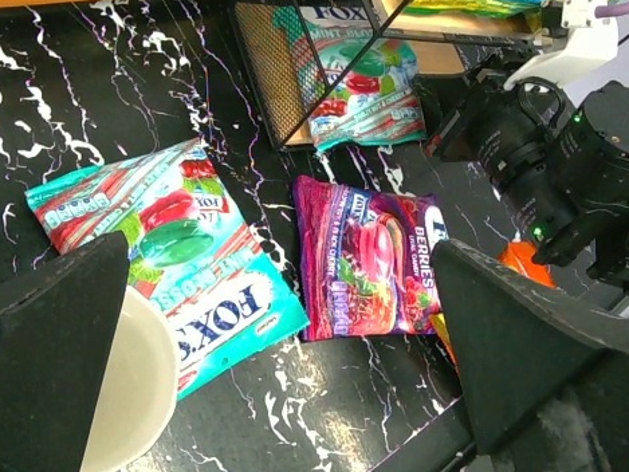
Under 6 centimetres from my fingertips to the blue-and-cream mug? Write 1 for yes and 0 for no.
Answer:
0
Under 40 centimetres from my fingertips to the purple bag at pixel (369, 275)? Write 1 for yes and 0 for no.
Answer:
1
